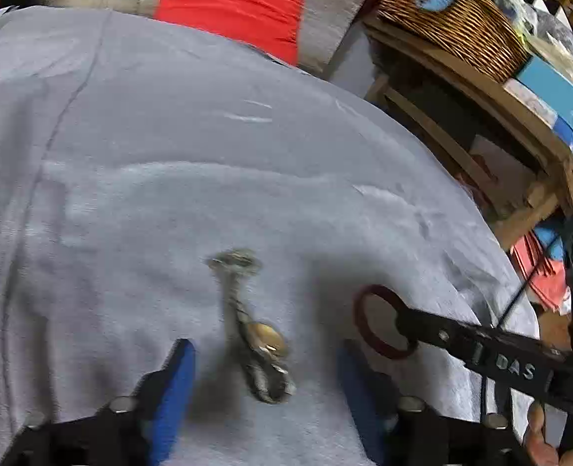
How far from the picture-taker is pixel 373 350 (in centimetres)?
19.2

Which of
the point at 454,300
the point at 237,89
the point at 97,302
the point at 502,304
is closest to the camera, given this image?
the point at 97,302

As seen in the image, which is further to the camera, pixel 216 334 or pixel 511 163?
pixel 511 163

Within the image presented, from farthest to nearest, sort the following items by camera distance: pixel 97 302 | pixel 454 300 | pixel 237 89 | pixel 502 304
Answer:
pixel 237 89 > pixel 502 304 > pixel 454 300 > pixel 97 302

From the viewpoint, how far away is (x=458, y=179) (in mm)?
868

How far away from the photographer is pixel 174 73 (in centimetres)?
40.5

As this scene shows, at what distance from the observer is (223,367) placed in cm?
14.7

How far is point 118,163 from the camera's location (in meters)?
0.224

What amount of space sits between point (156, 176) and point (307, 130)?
9.16 inches

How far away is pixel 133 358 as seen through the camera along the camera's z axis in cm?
13.0

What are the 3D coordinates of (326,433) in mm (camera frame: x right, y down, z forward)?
(24, 110, 143)

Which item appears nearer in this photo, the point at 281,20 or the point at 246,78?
the point at 246,78

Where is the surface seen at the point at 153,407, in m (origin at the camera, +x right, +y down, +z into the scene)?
(-0.036, 0.047, 0.067)

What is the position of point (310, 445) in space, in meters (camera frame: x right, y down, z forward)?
(0.015, 0.113, 0.135)

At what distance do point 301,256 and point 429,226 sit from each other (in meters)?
0.231

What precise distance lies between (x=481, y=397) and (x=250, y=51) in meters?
0.740

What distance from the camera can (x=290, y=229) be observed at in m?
0.242

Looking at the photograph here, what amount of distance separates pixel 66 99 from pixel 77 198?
182mm

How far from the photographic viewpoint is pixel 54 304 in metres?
0.128

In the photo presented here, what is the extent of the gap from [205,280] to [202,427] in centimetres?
8.8

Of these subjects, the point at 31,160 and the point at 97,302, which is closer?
the point at 97,302

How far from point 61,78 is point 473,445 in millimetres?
514

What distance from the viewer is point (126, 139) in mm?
247
